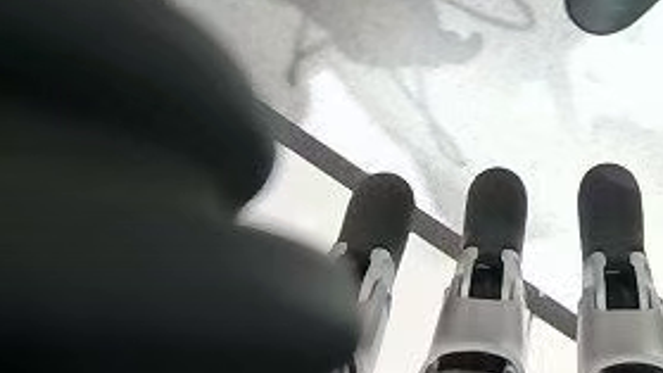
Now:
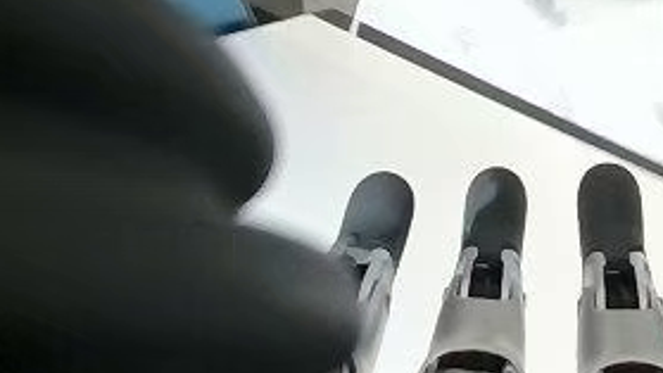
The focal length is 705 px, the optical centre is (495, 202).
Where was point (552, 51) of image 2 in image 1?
[356, 94]
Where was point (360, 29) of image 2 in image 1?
hidden
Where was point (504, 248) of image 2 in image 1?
on the gripper
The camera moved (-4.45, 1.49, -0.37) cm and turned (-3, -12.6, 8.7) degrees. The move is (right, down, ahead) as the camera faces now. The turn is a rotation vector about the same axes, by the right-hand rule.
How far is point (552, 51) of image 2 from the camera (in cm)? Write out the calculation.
In image 1: (356, 94)
Lens distortion: small
Without the rotation = (356, 94) rotated by (3, 12.6, -8.7) degrees = (494, 69)
Parallax in x = 494 - 552 = -58 px
Pixels from centre = 494 - 495 = -1 px
Depth = (focal length · move right - pixels from centre · move ahead) / parallax = (705 · (-4.45) - (-1) · (-0.37)) / (-58) = (-3137.25 - 0.37) / (-58) = -3137.62 / (-58) = 54.1 cm
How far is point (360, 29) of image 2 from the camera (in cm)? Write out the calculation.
In image 1: hidden, so can't triangulate
Depth ≈ 58.9 cm
